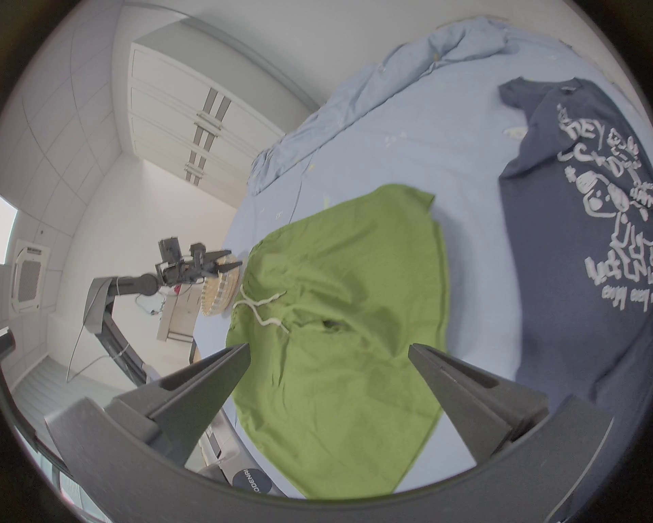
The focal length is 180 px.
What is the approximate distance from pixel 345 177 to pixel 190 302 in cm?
335.6

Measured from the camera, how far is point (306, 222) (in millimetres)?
405

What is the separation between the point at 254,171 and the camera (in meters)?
1.039

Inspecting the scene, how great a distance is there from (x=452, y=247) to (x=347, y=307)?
143mm

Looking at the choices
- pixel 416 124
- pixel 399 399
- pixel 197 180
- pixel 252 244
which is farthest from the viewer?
pixel 197 180

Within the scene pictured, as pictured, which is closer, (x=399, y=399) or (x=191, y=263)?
(x=399, y=399)

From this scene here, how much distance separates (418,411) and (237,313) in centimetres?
43.0

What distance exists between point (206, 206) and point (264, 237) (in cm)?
227.4

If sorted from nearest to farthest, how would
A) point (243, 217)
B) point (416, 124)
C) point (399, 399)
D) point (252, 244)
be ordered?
point (399, 399), point (416, 124), point (252, 244), point (243, 217)

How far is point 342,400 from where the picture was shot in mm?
179

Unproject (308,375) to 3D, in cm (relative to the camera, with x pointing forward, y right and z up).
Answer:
(22.7, -2.5, -16.3)

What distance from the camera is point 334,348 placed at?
0.711 ft

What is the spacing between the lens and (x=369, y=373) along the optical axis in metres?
0.172

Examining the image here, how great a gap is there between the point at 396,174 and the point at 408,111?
213 millimetres

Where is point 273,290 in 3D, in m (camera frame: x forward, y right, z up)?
(0.374, -0.114, -0.064)

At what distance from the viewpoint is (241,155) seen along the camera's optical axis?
134.1 cm

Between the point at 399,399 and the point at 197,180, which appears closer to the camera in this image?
the point at 399,399

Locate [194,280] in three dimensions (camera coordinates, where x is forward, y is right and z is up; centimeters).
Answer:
(40.7, -35.6, -5.1)

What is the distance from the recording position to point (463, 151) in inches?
7.42

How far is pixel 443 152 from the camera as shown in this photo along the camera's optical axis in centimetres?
21.3

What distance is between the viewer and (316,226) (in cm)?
36.7

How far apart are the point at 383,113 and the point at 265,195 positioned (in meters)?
0.626

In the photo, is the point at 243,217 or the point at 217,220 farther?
the point at 217,220
